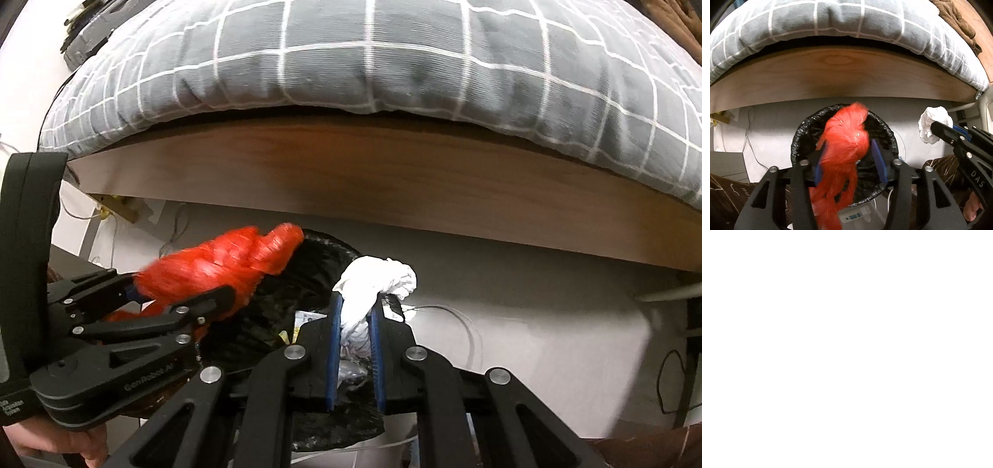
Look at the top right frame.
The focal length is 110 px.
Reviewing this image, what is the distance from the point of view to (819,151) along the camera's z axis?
92mm

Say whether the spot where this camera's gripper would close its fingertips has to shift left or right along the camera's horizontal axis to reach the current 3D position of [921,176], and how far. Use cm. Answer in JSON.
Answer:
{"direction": "right", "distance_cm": 5.4}

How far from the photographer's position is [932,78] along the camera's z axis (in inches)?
8.24

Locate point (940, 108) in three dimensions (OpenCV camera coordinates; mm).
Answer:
(127, -10, 114)

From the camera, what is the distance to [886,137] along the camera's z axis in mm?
288

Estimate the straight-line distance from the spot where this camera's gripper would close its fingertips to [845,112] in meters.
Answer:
0.040

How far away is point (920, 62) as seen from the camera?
0.522 feet

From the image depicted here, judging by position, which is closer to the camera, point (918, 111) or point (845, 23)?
point (845, 23)

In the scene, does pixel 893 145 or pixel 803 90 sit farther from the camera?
pixel 893 145

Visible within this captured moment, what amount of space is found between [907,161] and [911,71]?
1.748 feet

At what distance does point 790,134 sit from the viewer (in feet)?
1.543

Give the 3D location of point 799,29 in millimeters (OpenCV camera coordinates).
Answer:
(-52, -88, 75)

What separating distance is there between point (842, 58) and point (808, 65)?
2.24 inches

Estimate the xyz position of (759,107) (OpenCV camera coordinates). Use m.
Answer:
(-0.534, -0.050, 0.469)

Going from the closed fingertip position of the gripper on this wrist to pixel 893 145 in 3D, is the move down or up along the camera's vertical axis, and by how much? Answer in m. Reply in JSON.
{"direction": "down", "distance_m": 0.045}

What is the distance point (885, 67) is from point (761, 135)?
638 mm

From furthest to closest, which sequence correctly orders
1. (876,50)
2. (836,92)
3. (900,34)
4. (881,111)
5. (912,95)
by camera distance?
1. (881,111)
2. (912,95)
3. (836,92)
4. (876,50)
5. (900,34)

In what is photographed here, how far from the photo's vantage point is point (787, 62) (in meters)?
0.134

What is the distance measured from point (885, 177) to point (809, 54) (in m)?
0.171

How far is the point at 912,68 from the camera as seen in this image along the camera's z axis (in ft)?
0.591

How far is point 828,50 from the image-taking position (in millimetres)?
133

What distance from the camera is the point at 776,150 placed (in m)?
0.438

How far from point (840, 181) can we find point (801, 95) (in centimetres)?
22.9

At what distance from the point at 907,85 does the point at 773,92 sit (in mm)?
338

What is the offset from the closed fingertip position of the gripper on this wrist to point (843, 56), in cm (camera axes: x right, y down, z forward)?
(-1.0, -12.6, 1.8)

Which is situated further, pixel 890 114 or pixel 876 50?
pixel 890 114

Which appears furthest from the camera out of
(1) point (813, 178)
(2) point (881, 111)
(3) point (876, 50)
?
(2) point (881, 111)
